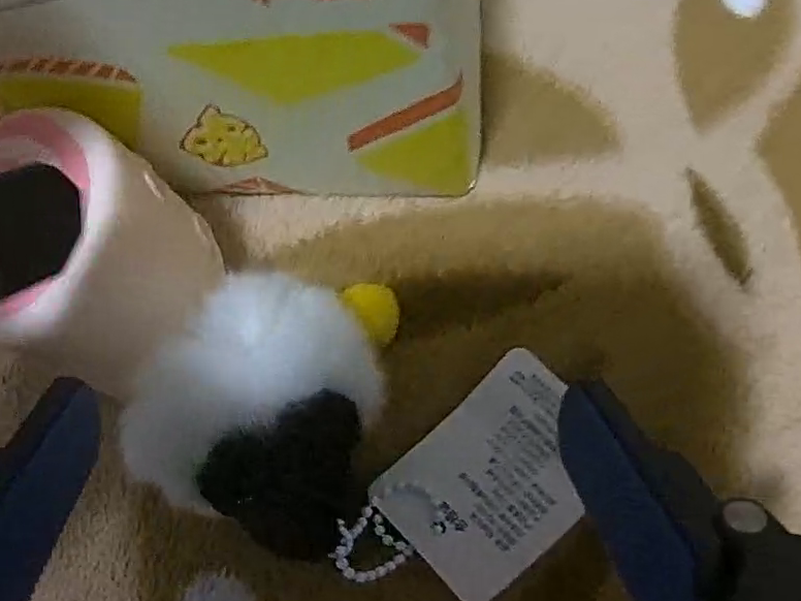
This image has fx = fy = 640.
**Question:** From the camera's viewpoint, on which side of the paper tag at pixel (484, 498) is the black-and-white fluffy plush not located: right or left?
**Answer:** right

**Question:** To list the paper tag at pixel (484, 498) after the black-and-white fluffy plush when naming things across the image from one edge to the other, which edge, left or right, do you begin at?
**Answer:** left

